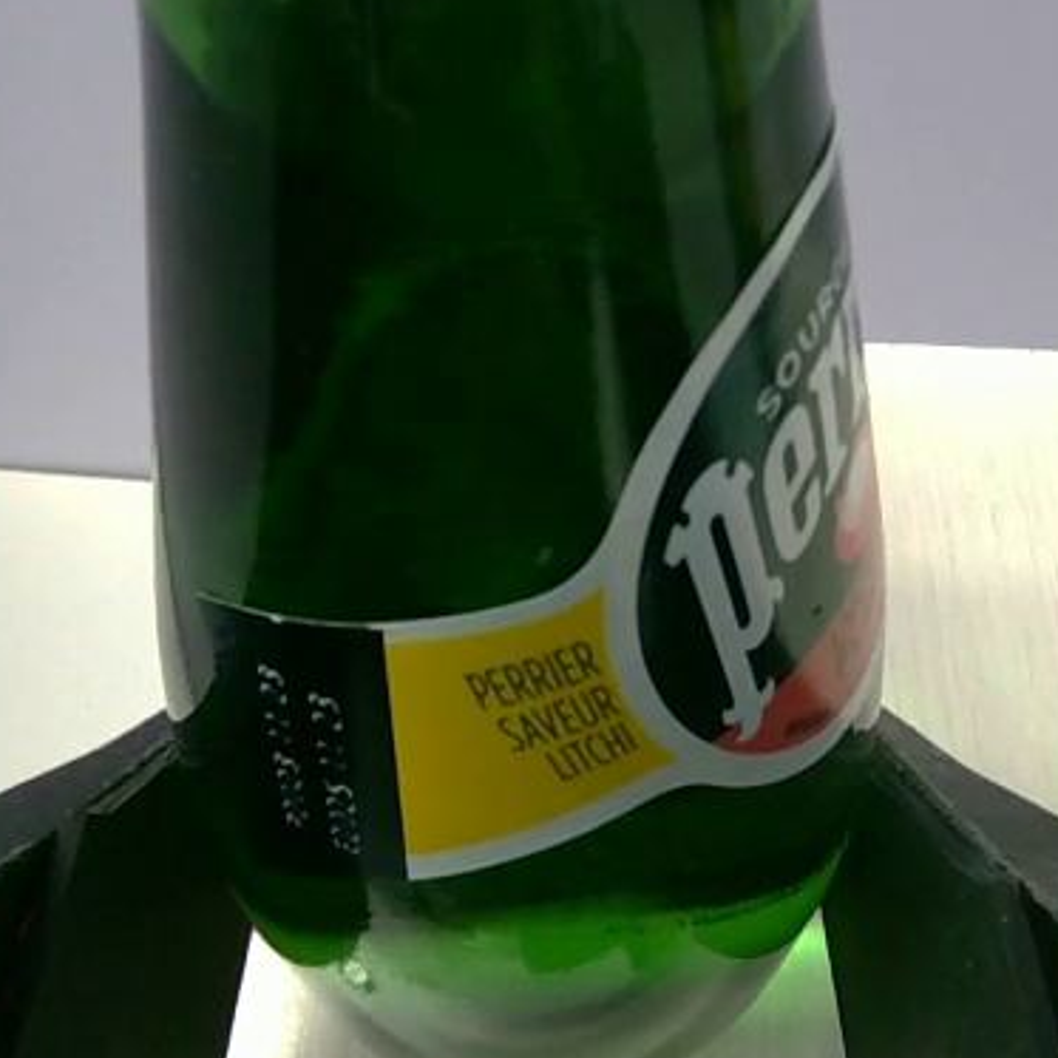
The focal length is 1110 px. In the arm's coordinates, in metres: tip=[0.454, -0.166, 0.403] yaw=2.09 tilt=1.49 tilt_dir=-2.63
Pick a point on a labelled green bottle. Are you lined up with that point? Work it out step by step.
Labelled green bottle: at (486, 446)
Where the gripper would land, going straight down: (550, 697)
Offset right in the image ≈ -0.005 m
Offset up in the image ≈ -0.015 m (measured parallel to the ground, though from here the point appears above the landing spot)
Image right, in the arm's axes = (cos(yaw), sin(yaw)) = (cos(2.09), sin(2.09)) = (-0.496, 0.868)
Image up, in the arm's axes = (-sin(yaw), cos(yaw)) = (-0.868, -0.496)
Move = offset right × image right + offset up × image up = -0.005 × (-0.496, 0.868) + (-0.015) × (-0.868, -0.496) = (0.015, 0.003) m
Goal = tip + move = (0.454, -0.166) + (0.015, 0.003) = (0.469, -0.163) m
Distance to move = √(0.015² + 0.003²) = 0.015 m
Lined up (within 0.02 m)? 0.015 < 0.02, so yes
